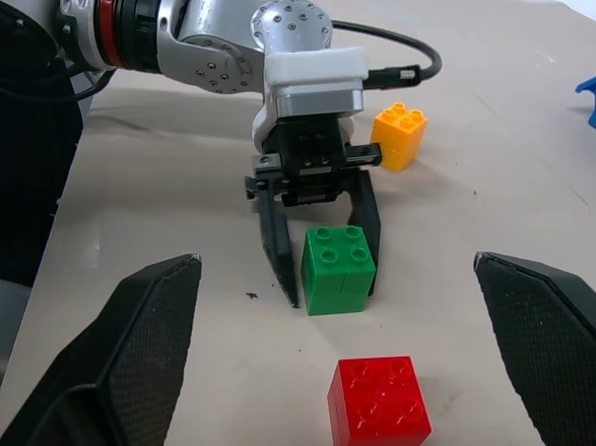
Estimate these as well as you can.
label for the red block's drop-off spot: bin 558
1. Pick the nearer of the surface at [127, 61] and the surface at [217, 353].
surface at [217, 353]
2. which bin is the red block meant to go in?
it's meant to go in bin 558.
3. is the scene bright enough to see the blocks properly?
yeah, it's well lit and the blocks are easy to make out.
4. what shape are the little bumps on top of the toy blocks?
they're short and round, like little cylinders.
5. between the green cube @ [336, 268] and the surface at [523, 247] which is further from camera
surface at [523, 247]
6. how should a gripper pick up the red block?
squeeze it gently by opposite sides
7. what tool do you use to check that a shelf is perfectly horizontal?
a spirit level
